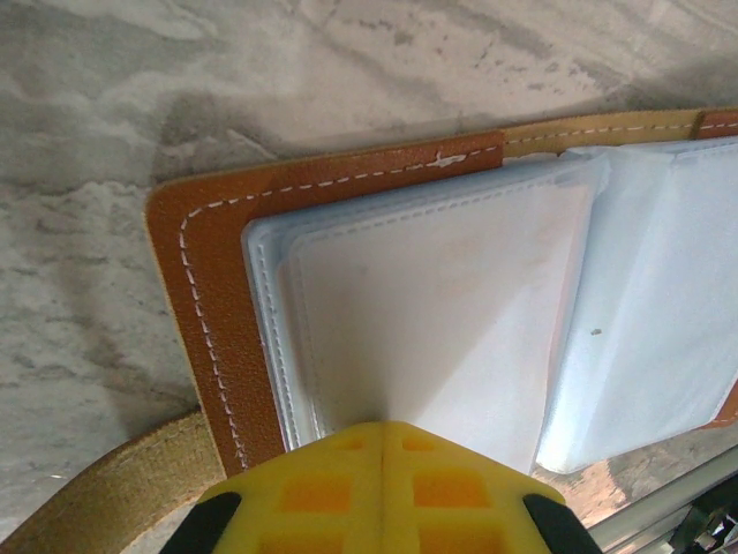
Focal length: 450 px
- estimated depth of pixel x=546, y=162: 81 millimetres
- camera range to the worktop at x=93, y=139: 55 millimetres
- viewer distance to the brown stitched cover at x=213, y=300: 68 millimetres
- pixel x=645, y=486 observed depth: 227 millimetres
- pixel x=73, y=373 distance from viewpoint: 68 millimetres
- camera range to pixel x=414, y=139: 74 millimetres
